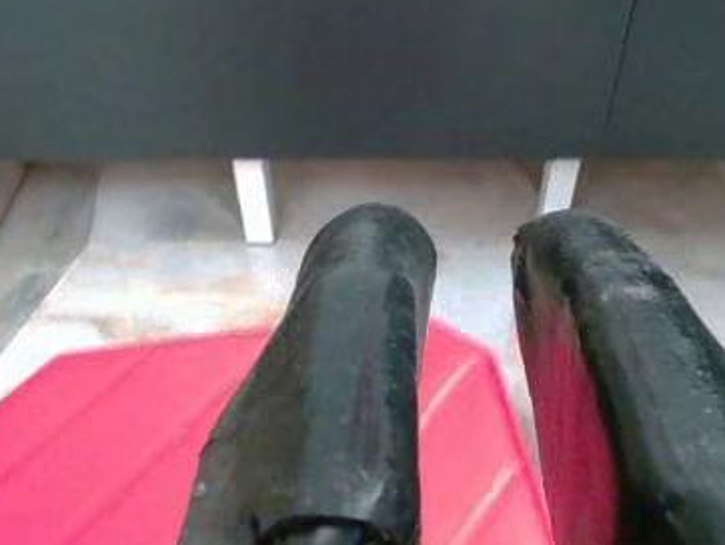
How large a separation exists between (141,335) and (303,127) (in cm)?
33.8

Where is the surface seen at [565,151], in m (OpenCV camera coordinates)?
(0.227, -0.135, 0.890)

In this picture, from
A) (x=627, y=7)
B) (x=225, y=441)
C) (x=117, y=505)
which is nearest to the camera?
(x=225, y=441)

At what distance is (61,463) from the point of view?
0.377 meters

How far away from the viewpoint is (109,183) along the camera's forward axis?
1.214 metres

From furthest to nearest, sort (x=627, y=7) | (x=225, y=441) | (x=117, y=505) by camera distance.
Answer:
(x=627, y=7) → (x=117, y=505) → (x=225, y=441)

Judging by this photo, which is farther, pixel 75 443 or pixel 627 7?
pixel 627 7

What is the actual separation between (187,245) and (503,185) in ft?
1.506

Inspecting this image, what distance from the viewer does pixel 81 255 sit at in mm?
1112

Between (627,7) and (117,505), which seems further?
(627,7)

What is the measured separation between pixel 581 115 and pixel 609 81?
4.8 cm

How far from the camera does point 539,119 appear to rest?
862mm

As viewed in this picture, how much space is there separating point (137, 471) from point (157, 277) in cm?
73.2

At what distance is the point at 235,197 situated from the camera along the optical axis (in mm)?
1189

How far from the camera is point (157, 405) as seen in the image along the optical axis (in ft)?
1.300

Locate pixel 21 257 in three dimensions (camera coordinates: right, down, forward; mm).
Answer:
(-449, -20, 1109)

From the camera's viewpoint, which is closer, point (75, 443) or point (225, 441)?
point (225, 441)

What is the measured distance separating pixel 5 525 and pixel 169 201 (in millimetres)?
863

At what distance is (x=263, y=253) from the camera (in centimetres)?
110.8

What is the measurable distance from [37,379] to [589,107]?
635 mm

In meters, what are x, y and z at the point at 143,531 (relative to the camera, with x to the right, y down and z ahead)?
(-0.091, 0.108, 0.349)

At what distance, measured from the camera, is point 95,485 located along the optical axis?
1.203 ft

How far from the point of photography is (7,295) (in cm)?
106.0
